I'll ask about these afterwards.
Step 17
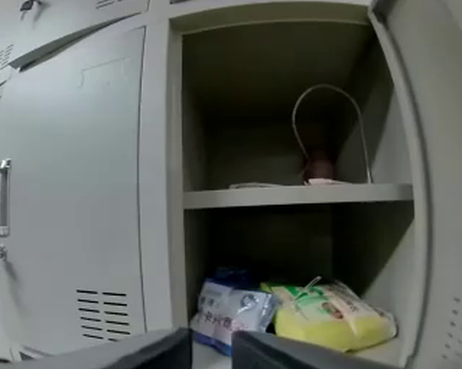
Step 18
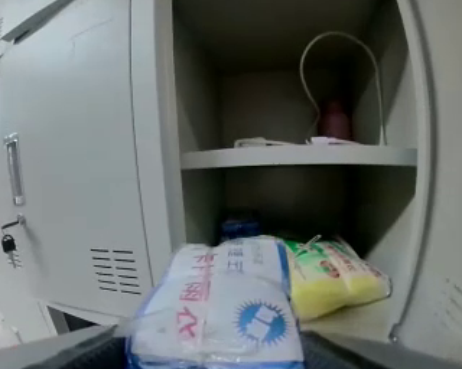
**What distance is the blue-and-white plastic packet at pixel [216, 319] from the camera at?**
3.2 inches

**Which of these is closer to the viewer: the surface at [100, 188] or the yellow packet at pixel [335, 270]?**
the surface at [100, 188]

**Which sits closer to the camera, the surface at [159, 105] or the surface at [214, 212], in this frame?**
the surface at [159, 105]

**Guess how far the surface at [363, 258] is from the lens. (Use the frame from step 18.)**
16.1 inches

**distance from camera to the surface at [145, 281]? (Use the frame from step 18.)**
9.0 inches

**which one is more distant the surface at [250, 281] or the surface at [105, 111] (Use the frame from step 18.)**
the surface at [105, 111]

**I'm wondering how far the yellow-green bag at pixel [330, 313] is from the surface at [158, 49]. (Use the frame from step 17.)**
15.1 inches

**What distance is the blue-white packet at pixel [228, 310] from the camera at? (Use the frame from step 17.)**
9.9 inches

